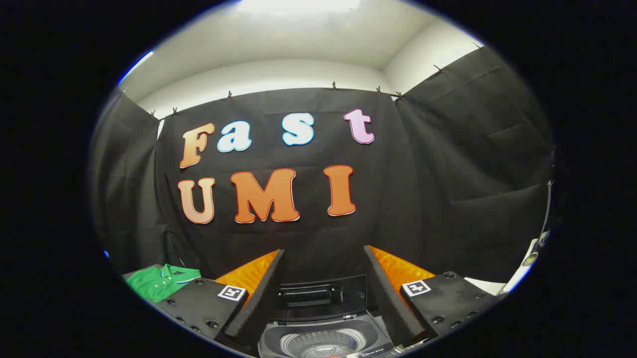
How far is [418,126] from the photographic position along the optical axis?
0.993 meters

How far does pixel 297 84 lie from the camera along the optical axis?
3.891 ft

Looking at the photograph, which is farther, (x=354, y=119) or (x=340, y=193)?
(x=354, y=119)

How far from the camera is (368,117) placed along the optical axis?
1.059 meters

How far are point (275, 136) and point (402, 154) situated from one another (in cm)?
85.7

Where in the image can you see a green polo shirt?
[159,281]

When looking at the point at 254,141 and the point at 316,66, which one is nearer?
the point at 254,141

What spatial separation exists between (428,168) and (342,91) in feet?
3.049

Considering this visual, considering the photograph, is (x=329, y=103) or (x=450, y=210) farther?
(x=329, y=103)

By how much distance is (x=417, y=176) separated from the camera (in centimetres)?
100.2

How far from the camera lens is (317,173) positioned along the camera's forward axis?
916 mm

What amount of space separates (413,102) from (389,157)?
672 mm

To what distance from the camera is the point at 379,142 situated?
3.352 feet

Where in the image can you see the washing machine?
(326, 336)

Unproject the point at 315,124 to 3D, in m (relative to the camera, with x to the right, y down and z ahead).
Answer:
(-0.043, -0.460, 0.990)

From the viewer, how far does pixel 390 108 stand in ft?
3.687

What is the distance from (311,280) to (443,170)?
1.120 metres

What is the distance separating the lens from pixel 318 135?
971 mm

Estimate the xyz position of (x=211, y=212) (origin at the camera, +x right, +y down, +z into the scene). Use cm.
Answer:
(-67.1, 18.2, 80.8)
